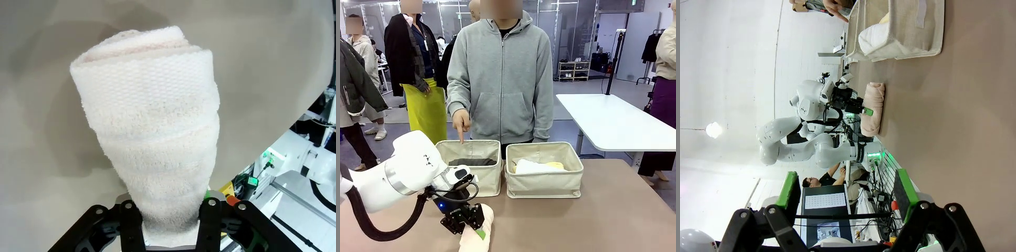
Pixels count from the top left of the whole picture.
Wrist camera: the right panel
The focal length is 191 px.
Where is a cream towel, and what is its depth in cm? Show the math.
Location: (873, 108)
Endpoints: (868, 137), (876, 82)
Size in the image = √((876 - 868)² + (137 - 82)²) = 56 px
Real size ≈ 22.3 cm
Distance from the camera = focal length · real size / size in the image = 191 · 22.3 / 56 = 76.1 cm
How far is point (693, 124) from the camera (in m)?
4.04
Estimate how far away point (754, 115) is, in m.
4.63
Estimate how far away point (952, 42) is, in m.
0.31
